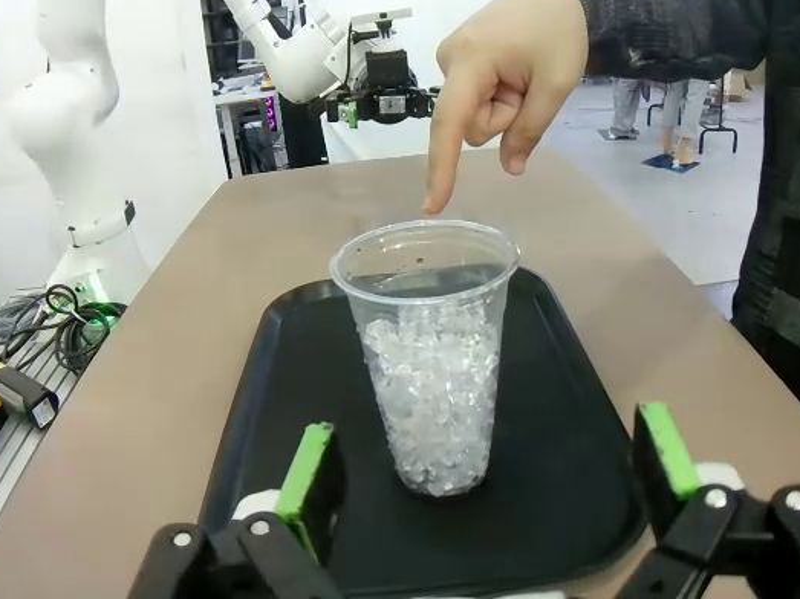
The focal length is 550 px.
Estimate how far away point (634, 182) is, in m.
3.33
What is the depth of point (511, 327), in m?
0.46
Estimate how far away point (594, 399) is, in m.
0.37
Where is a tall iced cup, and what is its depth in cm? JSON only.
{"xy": [424, 281], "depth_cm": 29.1}
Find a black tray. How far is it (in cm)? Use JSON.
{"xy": [554, 514], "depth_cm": 28.9}
